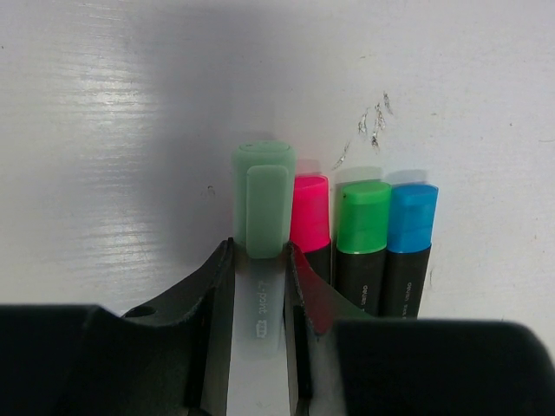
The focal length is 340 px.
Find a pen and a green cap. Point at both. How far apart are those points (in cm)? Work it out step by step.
Pen: at (413, 201), depth: about 16.7 cm
Green cap: at (365, 199), depth: about 15.9 cm
Gap in the image plane: about 2.6 cm
Depth gap = 16.7 - 15.9 = 0.8 cm
Straight-line distance = sqrt(gap in the image plane^2 + depth gap^2) = sqrt(2.6^2 + 0.8^2) = 2.7 cm
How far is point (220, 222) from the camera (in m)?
0.159
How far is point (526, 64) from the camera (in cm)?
17.5
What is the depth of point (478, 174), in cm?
19.1
